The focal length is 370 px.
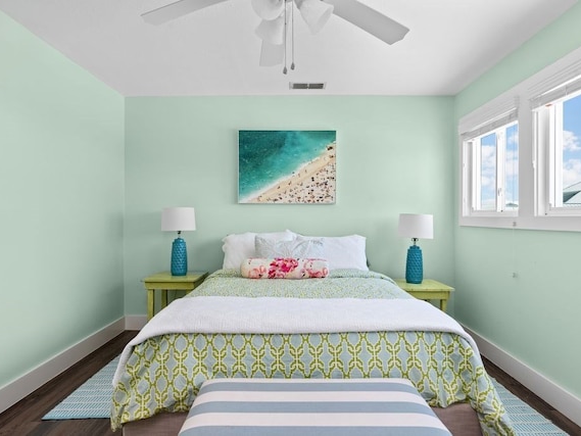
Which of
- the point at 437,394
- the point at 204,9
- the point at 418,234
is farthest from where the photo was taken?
the point at 418,234

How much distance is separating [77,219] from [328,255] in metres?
2.20

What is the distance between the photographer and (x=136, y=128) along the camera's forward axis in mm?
3953

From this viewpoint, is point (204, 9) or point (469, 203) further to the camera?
point (469, 203)

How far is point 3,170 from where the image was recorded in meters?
2.33

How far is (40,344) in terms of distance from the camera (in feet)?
8.72

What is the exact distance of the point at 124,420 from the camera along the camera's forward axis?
5.67 feet

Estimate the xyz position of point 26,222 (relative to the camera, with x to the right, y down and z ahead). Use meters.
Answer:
(-1.81, 0.03, 2.53)

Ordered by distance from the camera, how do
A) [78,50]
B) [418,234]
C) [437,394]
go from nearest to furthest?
[437,394] → [78,50] → [418,234]

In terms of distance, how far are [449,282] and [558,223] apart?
66.2 inches

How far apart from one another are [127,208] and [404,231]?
9.33 ft

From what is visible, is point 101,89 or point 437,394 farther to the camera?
point 101,89

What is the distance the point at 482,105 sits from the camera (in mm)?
3318

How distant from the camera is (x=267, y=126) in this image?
3922 millimetres

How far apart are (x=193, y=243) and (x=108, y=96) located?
1674mm

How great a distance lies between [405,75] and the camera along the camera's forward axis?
335 centimetres

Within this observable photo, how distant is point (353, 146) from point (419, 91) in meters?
0.83

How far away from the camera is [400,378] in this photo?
5.90 ft

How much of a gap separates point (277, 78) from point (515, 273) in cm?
254

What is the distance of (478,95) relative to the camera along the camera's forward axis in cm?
343

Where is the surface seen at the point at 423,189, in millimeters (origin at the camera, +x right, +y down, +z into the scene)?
(1384, -298, 3934)

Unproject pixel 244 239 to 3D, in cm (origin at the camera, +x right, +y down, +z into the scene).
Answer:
(-45, 21, 365)
